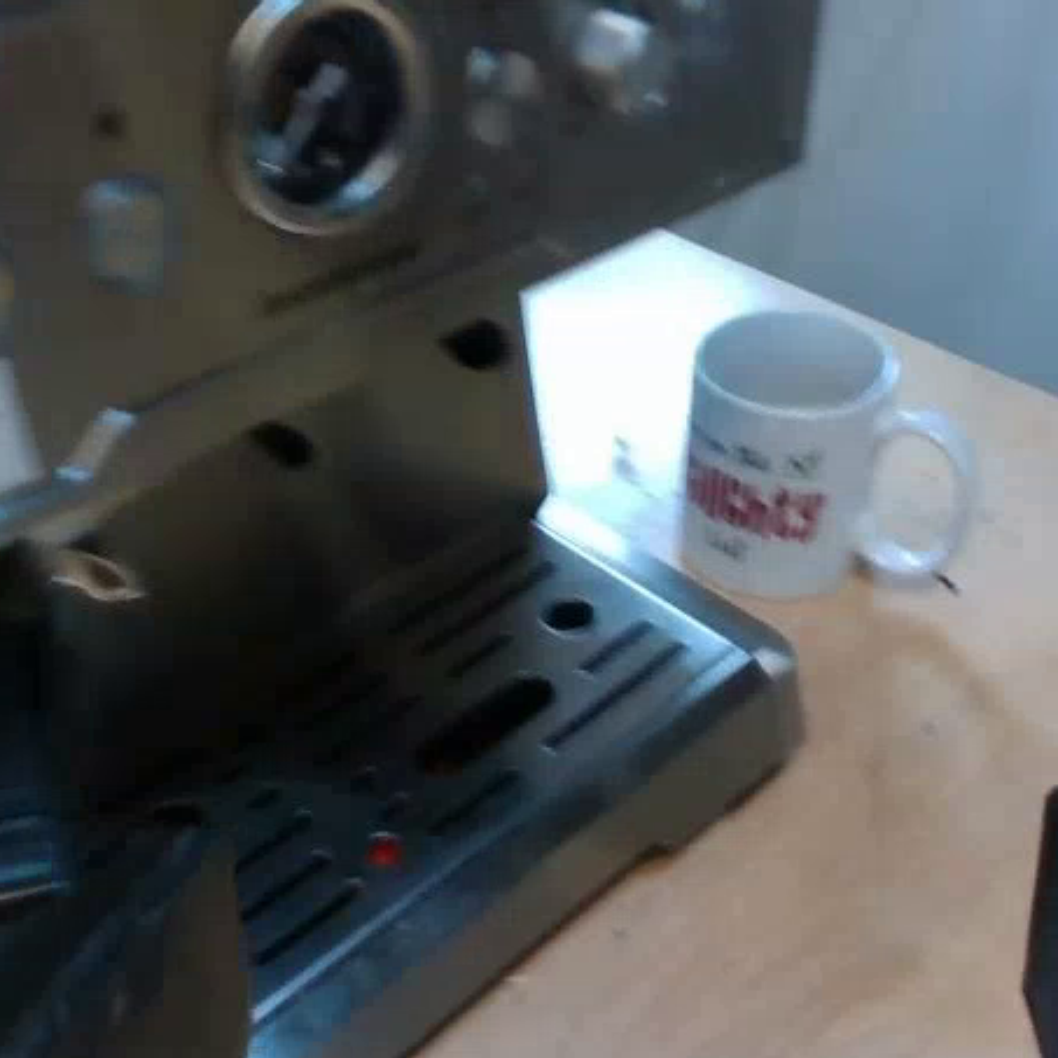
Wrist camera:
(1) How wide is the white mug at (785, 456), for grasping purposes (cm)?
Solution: 11.1 centimeters
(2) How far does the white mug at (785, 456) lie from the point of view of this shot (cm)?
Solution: 53.1 centimeters
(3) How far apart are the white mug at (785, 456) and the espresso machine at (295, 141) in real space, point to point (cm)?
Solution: 30.2 centimeters
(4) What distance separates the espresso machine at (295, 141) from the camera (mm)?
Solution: 258 millimeters
